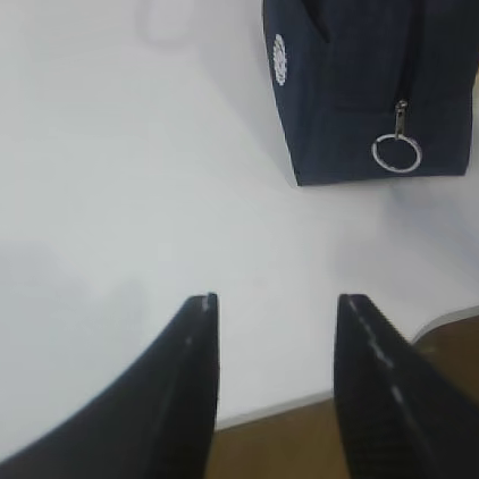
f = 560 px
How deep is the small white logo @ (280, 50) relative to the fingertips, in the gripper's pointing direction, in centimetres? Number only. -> 31
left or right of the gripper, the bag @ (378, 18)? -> right
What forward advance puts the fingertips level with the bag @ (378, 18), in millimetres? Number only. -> 207
